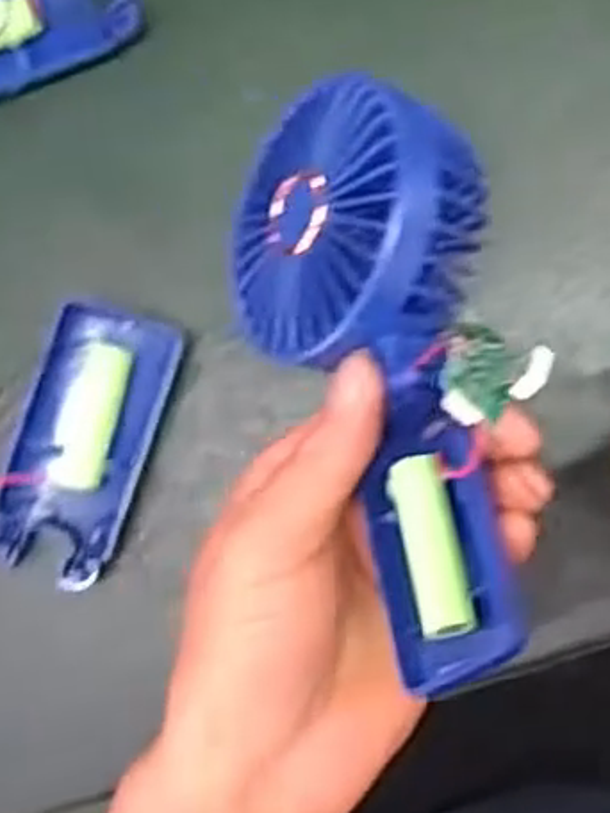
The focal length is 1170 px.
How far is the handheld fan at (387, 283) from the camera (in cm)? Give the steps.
Edges: (352, 75), (410, 693)
Real size ~ 17.4 cm
Size in the image = sqrt((410 - 352)**2 + (693 - 75)**2) = 621 px
Distance from the camera = focal length * real size / size in the image = 1170 * 17.4 / 621 = 32.8 cm
